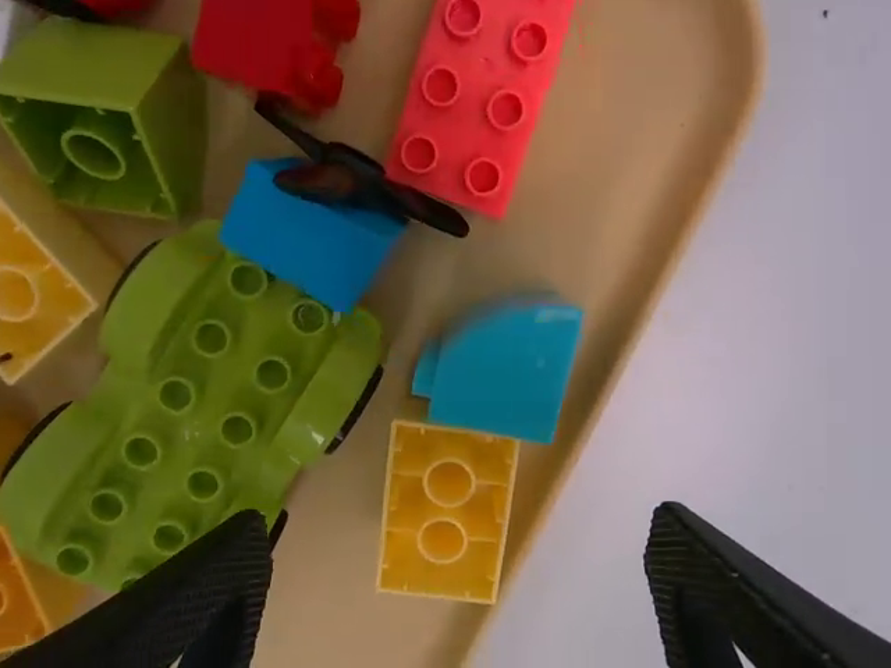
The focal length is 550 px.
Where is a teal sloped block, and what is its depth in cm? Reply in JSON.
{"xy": [504, 370], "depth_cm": 12.2}
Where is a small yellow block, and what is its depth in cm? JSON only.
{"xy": [447, 512], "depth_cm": 14.1}
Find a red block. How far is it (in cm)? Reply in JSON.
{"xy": [482, 98], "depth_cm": 13.1}
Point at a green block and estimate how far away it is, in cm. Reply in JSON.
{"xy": [106, 117], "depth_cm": 11.8}
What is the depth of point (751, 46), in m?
0.14
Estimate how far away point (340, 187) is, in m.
0.11
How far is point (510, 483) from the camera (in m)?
0.14
